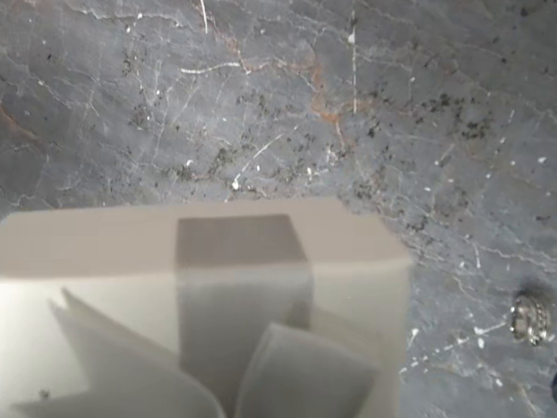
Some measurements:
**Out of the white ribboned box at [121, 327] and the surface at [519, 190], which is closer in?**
the white ribboned box at [121, 327]

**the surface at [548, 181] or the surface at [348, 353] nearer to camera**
the surface at [348, 353]

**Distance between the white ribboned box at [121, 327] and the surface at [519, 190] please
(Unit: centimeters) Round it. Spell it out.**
twenty-four centimetres

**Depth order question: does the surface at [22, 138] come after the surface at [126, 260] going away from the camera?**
yes

